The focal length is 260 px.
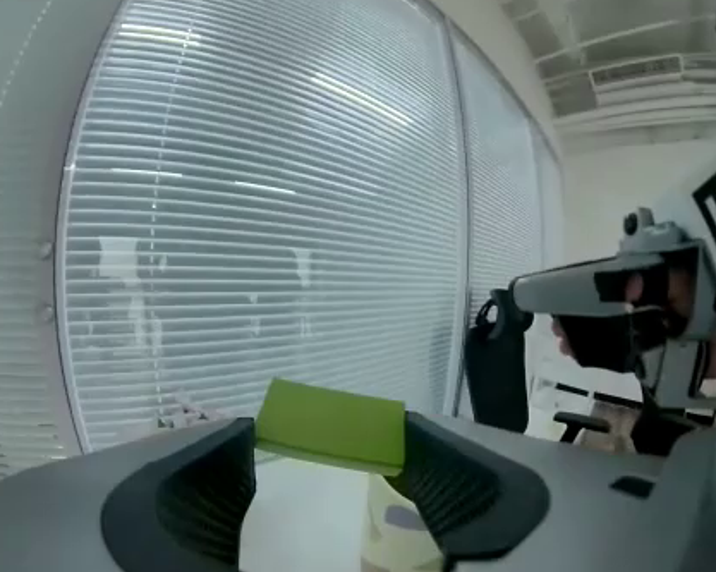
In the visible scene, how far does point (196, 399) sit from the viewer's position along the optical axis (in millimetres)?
388

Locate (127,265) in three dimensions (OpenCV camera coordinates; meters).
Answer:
(-0.361, -0.037, 0.319)

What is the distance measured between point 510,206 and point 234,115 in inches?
49.55

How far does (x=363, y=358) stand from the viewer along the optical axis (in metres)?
0.64

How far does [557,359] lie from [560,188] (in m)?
1.75

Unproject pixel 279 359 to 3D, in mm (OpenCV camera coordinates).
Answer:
(-160, 151, 496)

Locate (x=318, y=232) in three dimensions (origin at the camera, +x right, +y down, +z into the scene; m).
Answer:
(-0.084, -0.116, 0.546)

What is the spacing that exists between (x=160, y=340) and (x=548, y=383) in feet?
6.51

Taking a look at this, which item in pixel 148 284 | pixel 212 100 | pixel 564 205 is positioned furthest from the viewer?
pixel 564 205

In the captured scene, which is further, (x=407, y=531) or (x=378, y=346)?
(x=378, y=346)

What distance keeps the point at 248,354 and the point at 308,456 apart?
422 millimetres

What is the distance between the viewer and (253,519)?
0.31 m

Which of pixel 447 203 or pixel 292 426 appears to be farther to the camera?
pixel 447 203

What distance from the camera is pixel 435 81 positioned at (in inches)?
31.67

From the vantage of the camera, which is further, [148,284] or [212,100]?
[212,100]

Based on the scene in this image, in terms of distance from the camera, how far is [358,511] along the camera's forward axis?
1.189ft

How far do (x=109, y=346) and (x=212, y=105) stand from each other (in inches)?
18.16

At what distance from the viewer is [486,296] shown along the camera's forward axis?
1005 mm

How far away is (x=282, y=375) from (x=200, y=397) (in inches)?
6.67

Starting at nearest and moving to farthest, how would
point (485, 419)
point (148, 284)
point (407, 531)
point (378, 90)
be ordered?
1. point (407, 531)
2. point (148, 284)
3. point (378, 90)
4. point (485, 419)

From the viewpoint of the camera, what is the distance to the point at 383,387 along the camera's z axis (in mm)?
693

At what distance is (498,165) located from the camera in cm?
110.6

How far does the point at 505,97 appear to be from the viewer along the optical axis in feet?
4.15
